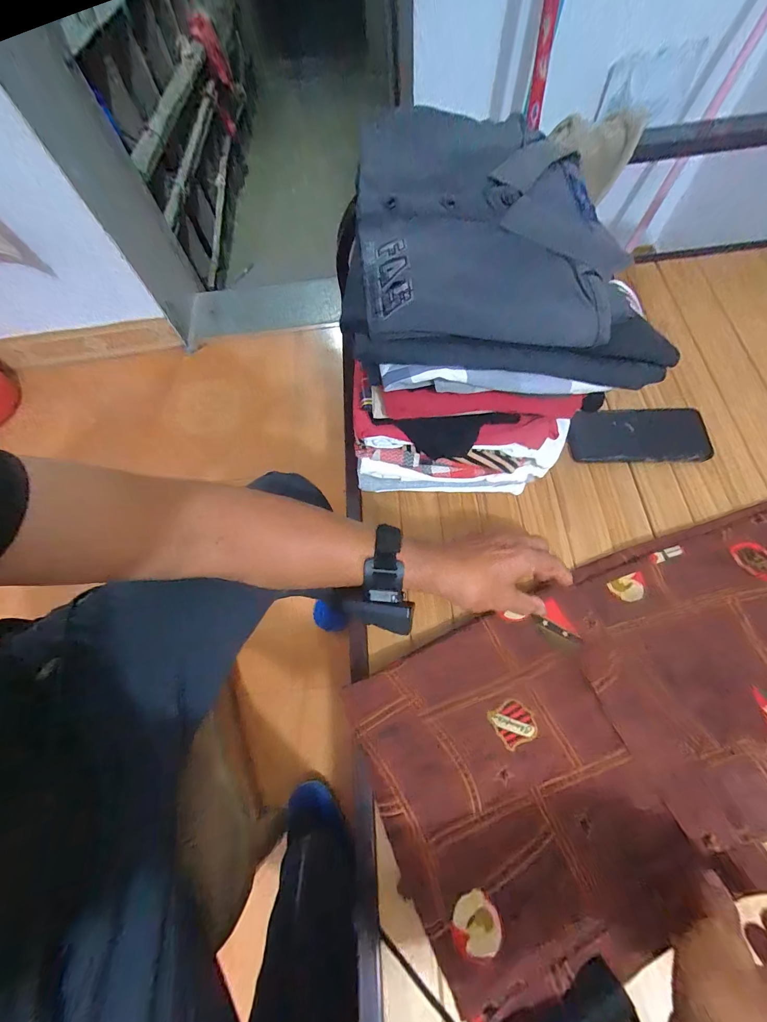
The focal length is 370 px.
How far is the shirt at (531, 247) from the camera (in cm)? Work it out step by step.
Edges: (355, 352), (679, 354)
Real size across the view ≈ 30.7 cm
Size in pixels = sqrt((679 - 355)^2 + (354 - 352)^2) = 324 px
Depth = focal length * real size / size in pixels = 370 * 30.7 / 324 = 35.1 cm
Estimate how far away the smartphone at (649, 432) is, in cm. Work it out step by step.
Edges: (566, 438), (709, 435)
Real size across the view ≈ 18.3 cm
Size in pixels = sqrt((709 - 566)^2 + (438 - 435)^2) = 143 px
Depth = focal length * real size / size in pixels = 370 * 18.3 / 143 = 47.3 cm
